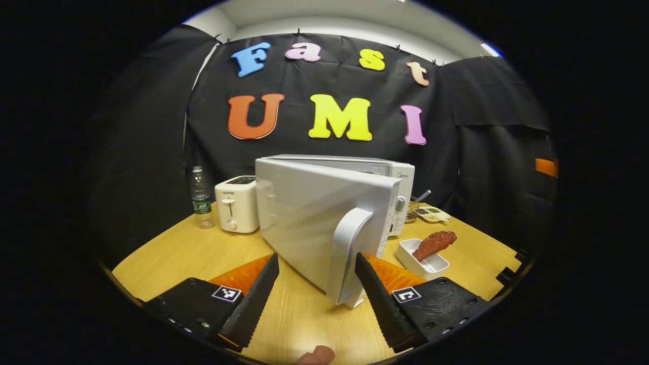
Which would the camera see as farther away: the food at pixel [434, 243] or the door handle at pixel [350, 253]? food
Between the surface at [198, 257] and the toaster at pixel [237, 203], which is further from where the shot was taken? toaster at pixel [237, 203]
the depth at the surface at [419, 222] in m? 0.53
